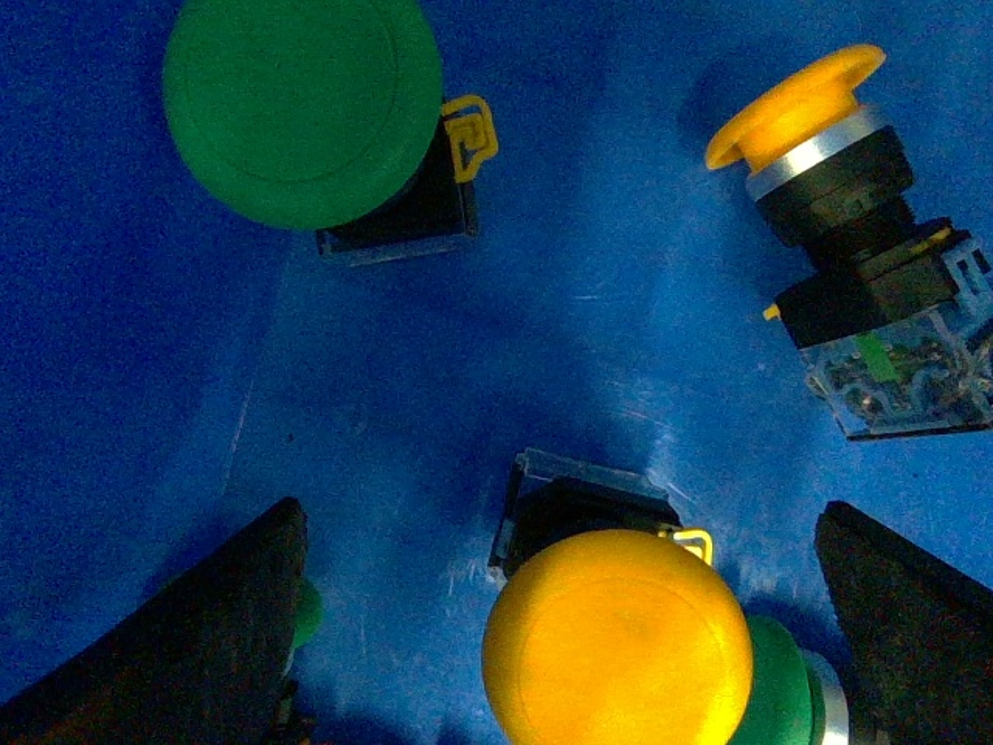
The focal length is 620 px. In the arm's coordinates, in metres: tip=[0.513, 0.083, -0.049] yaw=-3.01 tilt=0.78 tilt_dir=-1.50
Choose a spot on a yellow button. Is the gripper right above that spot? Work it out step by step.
Yellow button: at (616, 651)
Going straight down, the gripper lands at: (523, 518)
Offset right in the image: about 0.006 m
Offset up in the image: about -0.019 m
Image right, in the arm's axes = (cos(yaw), sin(yaw)) = (cos(-3.01), sin(-3.01)) = (-0.991, -0.131)
Image up, in the arm's axes = (-sin(yaw), cos(yaw)) = (0.131, -0.991)
Move = offset right * image right + offset up * image up = 0.006 * (-0.991, -0.131) + (-0.019) * (0.131, -0.991) = (-0.008, 0.018) m
Goal = tip + move = (0.513, 0.083) + (-0.008, 0.018) = (0.505, 0.101) m
Distance to move = sqrt((-0.008)^2 + 0.018^2) = 0.01970 m
Lined up (within 0.02 m)? 0.01970 < 0.02, so yes
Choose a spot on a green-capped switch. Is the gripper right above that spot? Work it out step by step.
Green-capped switch: at (303, 109)
Going straight down, the gripper lands at: (523, 518)
Offset right in the image: about -0.038 m
Offset up in the image: about 0.053 m
Image right, in the arm's axes = (cos(yaw), sin(yaw)) = (cos(-3.01), sin(-3.01)) = (-0.991, -0.131)
Image up, in the arm's axes = (-sin(yaw), cos(yaw)) = (0.131, -0.991)
Move = offset right * image right + offset up * image up = -0.038 * (-0.991, -0.131) + 0.053 * (0.131, -0.991) = (0.045, -0.048) m
Goal = tip + move = (0.513, 0.083) + (0.045, -0.048) = (0.558, 0.035) m
Distance to move = sqrt(0.045^2 + (-0.048)^2) = 0.066 m
Lined up (within 0.02 m)? 0.066 >= 0.02, so no
